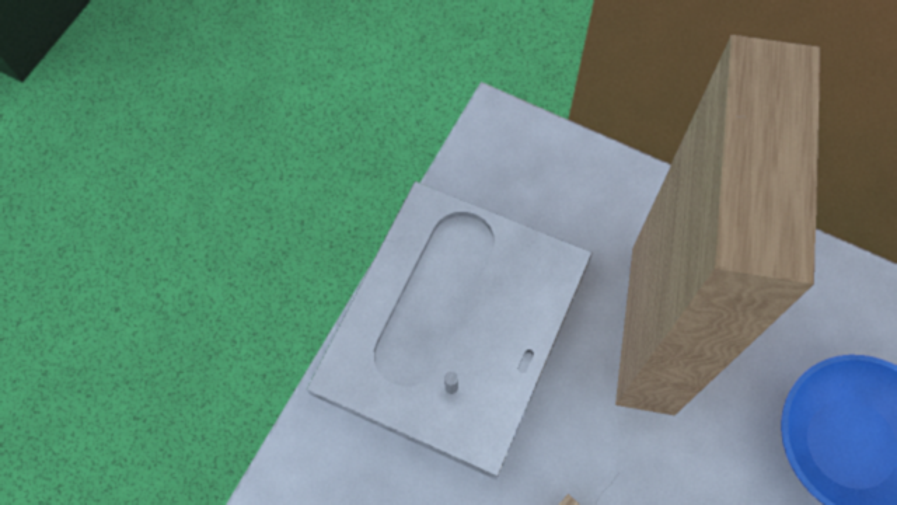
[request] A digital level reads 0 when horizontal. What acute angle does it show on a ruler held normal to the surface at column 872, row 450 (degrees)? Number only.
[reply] 90
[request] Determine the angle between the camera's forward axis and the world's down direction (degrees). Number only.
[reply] 23
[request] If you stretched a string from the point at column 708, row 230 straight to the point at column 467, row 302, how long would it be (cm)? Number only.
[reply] 20
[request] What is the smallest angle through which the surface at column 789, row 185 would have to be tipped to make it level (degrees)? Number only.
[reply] 0
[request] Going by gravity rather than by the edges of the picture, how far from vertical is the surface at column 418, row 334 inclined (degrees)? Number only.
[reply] 90
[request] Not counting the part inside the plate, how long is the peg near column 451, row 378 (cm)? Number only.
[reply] 2
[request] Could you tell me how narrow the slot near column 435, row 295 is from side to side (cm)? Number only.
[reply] 4
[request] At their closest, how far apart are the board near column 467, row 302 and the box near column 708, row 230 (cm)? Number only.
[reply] 2
